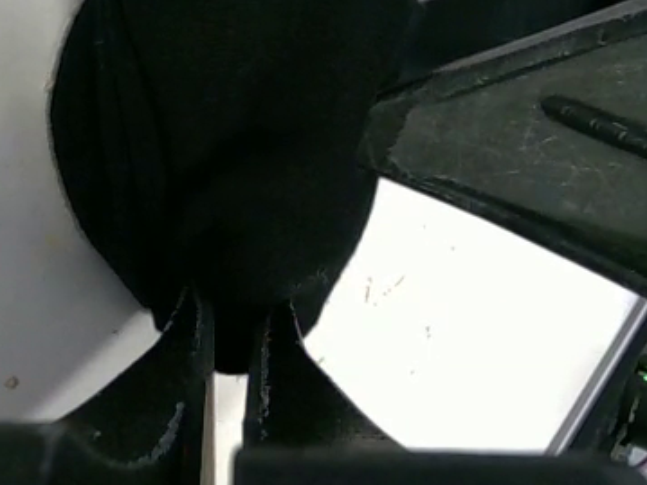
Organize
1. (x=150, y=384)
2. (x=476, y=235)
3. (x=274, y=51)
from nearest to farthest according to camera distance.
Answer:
(x=150, y=384) → (x=274, y=51) → (x=476, y=235)

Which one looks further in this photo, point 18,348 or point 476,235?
point 476,235

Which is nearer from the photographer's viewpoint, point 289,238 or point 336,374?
point 289,238

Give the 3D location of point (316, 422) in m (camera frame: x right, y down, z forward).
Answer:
(-0.001, 0.020, 0.080)

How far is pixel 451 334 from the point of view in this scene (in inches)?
11.45

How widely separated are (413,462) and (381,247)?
0.199 meters

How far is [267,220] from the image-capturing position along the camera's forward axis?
5.20 inches

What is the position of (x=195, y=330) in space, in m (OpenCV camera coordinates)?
(-0.021, 0.014, 0.114)

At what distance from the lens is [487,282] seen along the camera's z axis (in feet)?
1.004

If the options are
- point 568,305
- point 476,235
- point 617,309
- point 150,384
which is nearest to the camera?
point 150,384

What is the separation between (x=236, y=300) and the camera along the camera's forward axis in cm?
13.4

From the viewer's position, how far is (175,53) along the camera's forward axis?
121 millimetres

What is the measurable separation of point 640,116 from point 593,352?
0.374m

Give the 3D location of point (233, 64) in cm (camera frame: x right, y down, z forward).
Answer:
(-1.6, -3.1, 12.2)

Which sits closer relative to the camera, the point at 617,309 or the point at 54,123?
the point at 54,123

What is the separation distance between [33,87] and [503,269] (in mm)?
237

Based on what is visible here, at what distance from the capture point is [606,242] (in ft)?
0.440

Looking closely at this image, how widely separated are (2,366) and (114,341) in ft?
0.086

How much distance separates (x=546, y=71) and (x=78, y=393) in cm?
11.3

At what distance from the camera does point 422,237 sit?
252 mm

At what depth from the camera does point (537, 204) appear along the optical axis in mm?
132

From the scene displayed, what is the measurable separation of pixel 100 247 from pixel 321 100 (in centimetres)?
5.5

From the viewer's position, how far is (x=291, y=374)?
0.315 ft
